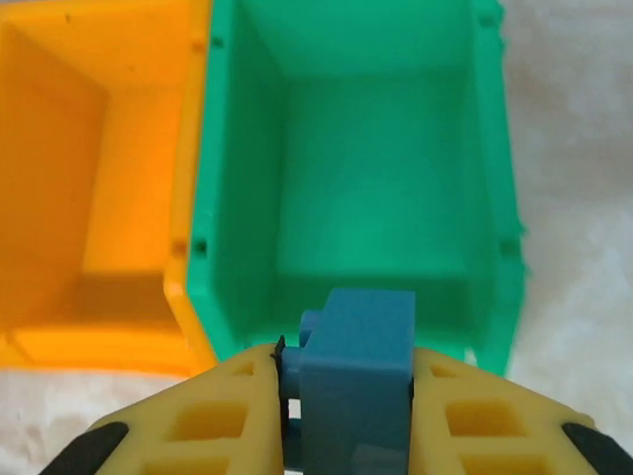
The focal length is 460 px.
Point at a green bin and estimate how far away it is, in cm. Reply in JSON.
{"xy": [356, 166], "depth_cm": 25.2}
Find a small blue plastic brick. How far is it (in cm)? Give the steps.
Pixel: (352, 367)
Edge pixels: (290, 380), (411, 384)
Size in the image = √((411 - 290)² + (384 - 380)²) = 121 px
Physical size ≈ 2.0 cm
Depth = focal length × physical size / size in the image = 460 × 2.0 / 121 = 7.6 cm
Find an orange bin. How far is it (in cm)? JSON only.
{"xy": [89, 83], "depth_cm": 27.4}
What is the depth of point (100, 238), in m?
0.271
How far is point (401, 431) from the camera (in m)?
0.072
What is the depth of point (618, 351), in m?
0.211
